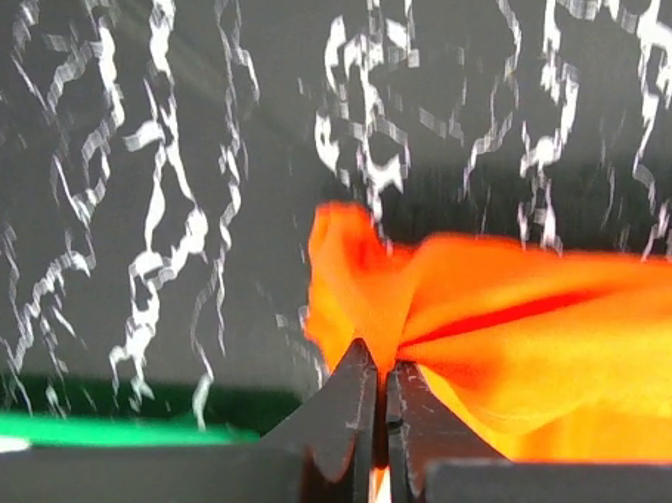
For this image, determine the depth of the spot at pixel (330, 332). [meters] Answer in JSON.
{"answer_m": 0.302}

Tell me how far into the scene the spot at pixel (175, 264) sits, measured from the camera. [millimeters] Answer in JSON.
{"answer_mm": 336}

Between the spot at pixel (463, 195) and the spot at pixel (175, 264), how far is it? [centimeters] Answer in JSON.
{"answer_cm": 16.6}

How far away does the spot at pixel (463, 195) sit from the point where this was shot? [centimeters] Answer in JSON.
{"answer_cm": 30.1}

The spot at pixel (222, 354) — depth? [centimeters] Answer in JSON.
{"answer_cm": 32.5}

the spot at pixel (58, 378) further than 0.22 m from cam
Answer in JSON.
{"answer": true}

